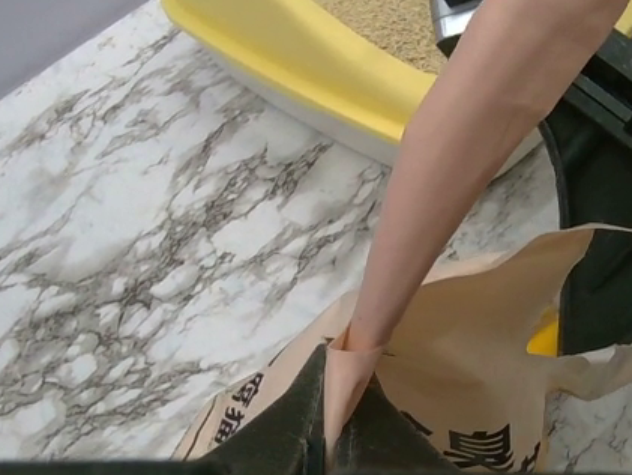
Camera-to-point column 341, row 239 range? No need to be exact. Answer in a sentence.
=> It's roughly 44 cm from the lens.
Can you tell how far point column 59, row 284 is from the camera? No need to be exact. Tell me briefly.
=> 49 cm, roughly.
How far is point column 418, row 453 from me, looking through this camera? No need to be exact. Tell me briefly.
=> About 8 cm.
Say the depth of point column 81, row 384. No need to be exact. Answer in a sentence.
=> I'd estimate 43 cm.
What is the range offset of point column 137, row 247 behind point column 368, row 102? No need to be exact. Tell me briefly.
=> By about 11 cm.
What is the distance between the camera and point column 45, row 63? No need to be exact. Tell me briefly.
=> Somewhere near 67 cm.
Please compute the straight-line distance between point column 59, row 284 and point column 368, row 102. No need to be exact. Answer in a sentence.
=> I'd say 29 cm.
